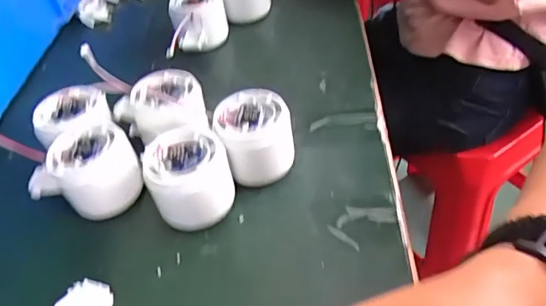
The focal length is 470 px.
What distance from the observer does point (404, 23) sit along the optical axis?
74.5 cm

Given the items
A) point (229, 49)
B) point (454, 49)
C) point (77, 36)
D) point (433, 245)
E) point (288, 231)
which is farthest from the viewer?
point (433, 245)

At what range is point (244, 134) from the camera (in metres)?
0.333

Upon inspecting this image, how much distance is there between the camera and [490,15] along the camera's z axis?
62.0cm

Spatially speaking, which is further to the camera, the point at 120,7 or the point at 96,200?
the point at 120,7

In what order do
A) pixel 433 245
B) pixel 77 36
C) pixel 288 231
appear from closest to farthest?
pixel 288 231 < pixel 77 36 < pixel 433 245

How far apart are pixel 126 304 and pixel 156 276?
1.01 inches

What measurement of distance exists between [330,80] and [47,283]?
11.45 inches

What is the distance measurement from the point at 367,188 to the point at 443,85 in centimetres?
39.8

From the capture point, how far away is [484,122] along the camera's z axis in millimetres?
727

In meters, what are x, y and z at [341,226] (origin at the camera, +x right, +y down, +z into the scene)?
(0.048, 0.051, 0.326)

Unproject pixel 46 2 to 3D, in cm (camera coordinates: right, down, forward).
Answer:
(-27.0, -17.9, 55.7)

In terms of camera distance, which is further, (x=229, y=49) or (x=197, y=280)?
(x=229, y=49)

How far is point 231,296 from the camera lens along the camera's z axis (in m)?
0.298

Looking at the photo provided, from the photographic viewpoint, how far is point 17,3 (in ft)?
1.648

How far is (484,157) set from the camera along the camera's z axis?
768mm

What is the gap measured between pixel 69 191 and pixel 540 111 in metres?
0.697

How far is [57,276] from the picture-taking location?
321 mm

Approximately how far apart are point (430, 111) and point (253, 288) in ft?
1.646

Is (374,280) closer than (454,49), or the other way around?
(374,280)

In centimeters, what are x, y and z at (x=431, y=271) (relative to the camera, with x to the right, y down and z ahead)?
(35.2, 26.3, 103.7)

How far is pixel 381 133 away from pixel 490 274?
0.665ft

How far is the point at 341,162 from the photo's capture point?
0.368 m
